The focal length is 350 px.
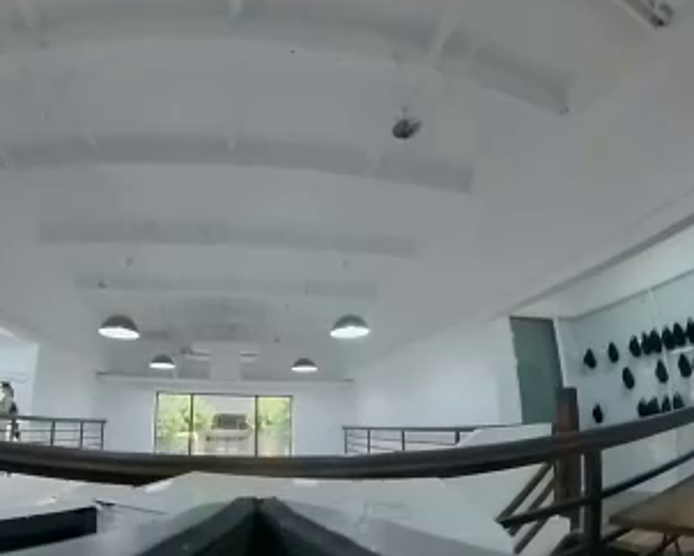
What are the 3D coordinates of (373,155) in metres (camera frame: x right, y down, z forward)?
(0.298, -1.272, 3.652)

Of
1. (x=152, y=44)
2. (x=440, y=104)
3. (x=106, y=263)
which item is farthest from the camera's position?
(x=106, y=263)

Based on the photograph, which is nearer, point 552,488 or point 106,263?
point 552,488

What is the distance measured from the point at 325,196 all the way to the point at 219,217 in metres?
1.336

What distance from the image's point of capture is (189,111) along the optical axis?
2.786m

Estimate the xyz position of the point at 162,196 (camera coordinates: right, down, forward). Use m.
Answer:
(-2.089, -1.013, 3.638)

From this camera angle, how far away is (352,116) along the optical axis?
3.158 meters

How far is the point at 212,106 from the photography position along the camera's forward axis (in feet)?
9.203

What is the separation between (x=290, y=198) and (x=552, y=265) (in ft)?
9.269

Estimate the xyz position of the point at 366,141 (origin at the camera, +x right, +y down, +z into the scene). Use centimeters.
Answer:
(22.3, -135.5, 347.4)

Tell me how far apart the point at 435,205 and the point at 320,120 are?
1.881 metres

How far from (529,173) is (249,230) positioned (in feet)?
10.840

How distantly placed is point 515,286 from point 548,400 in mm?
1820

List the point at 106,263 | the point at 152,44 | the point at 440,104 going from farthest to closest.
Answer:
the point at 106,263, the point at 440,104, the point at 152,44

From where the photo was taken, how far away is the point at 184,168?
10.937ft

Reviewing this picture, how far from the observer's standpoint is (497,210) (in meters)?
3.937

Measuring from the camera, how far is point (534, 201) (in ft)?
11.317

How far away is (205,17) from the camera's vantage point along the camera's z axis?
2029 millimetres

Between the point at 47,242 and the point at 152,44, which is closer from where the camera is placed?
the point at 152,44

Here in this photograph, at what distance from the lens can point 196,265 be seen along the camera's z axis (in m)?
4.855

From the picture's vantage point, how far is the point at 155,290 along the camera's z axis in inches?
199.72

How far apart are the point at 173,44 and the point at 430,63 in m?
1.856
